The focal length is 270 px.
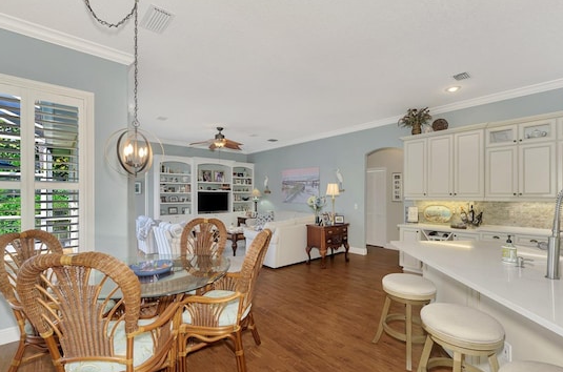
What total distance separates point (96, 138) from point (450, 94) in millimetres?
4762

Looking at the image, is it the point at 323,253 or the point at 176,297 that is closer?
the point at 176,297

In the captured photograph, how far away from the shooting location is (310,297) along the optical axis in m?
3.49

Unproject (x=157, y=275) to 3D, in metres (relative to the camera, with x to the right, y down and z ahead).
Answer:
(-0.97, 0.70, 2.08)

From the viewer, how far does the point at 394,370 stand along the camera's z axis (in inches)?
80.4

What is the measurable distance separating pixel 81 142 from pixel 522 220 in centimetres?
580

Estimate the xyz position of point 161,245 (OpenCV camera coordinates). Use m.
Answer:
(-2.20, 1.10, 4.90)

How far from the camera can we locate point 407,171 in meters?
4.83

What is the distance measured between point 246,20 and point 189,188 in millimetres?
6320

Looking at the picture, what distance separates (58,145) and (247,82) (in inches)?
89.0

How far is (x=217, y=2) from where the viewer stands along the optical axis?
2.17 meters

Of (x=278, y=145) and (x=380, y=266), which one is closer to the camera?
(x=380, y=266)

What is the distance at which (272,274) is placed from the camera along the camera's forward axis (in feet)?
14.9

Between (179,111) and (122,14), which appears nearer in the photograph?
(122,14)

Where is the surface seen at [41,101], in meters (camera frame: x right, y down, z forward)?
(-2.25, -0.79, 2.57)

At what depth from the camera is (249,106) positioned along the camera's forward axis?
15.6ft

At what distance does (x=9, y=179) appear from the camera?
7.90 feet

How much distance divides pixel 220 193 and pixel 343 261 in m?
4.71

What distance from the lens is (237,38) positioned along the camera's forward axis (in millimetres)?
2650

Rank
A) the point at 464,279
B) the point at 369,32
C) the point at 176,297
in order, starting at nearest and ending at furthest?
the point at 464,279, the point at 176,297, the point at 369,32

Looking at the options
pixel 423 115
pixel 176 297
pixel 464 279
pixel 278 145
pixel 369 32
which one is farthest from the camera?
pixel 278 145

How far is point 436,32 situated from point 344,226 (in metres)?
3.86

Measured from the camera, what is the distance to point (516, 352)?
5.17 ft
